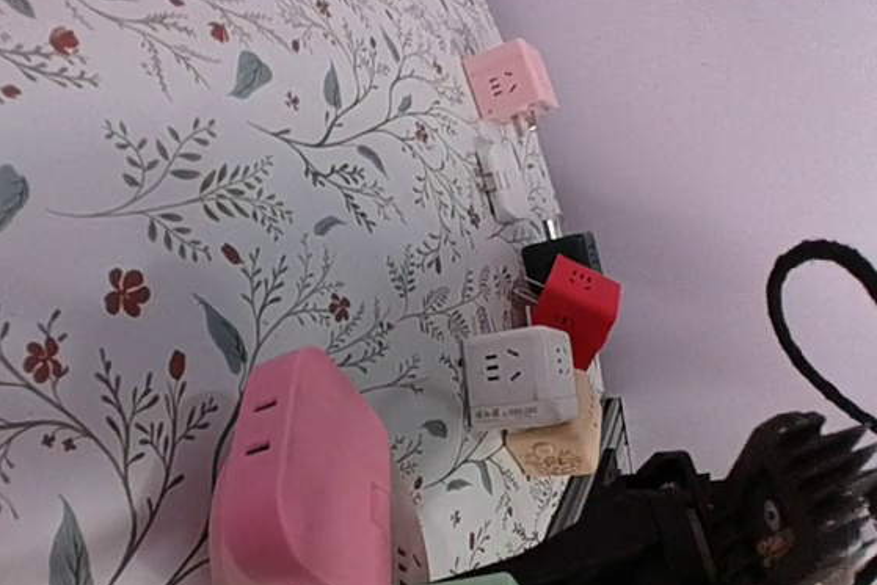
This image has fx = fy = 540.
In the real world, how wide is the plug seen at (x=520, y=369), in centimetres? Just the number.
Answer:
6.7
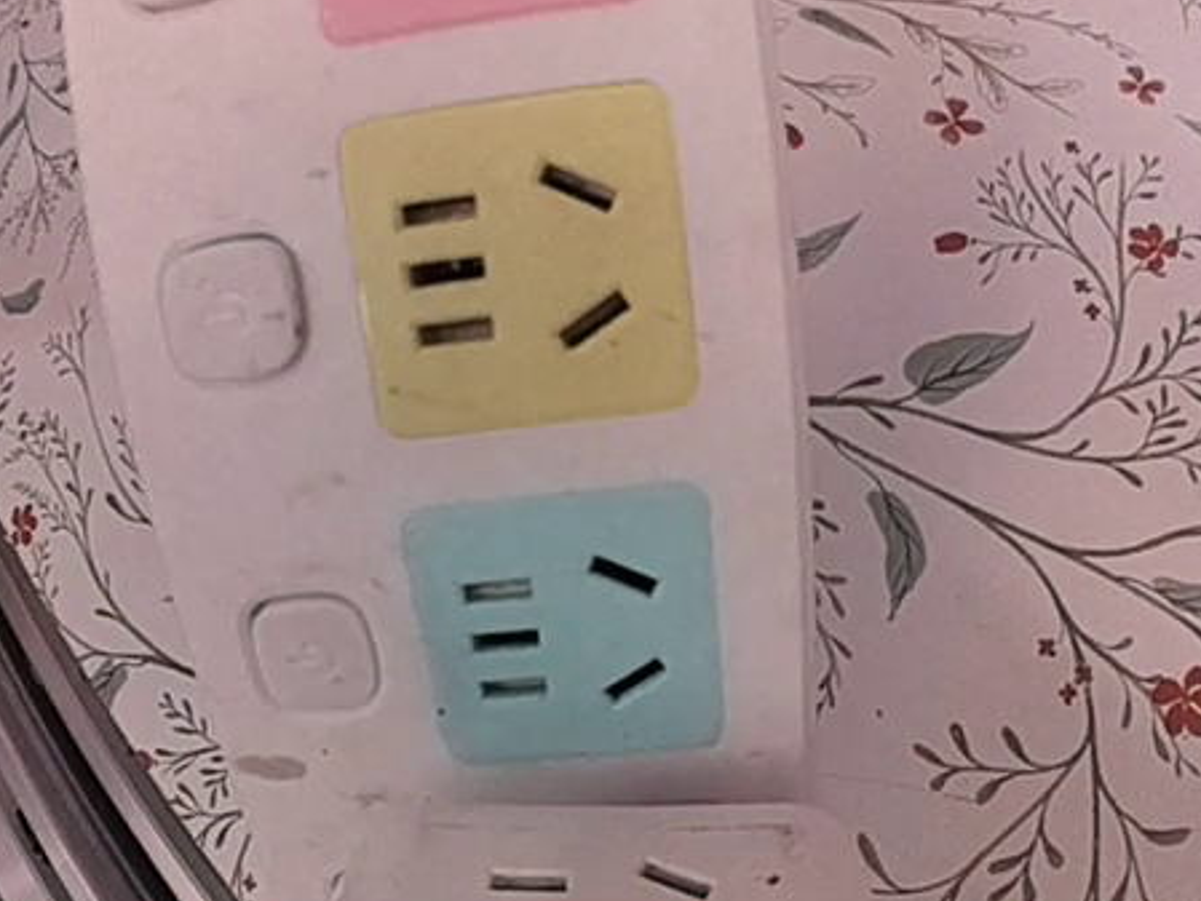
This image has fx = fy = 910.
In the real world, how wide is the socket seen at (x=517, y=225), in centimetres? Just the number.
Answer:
3.1
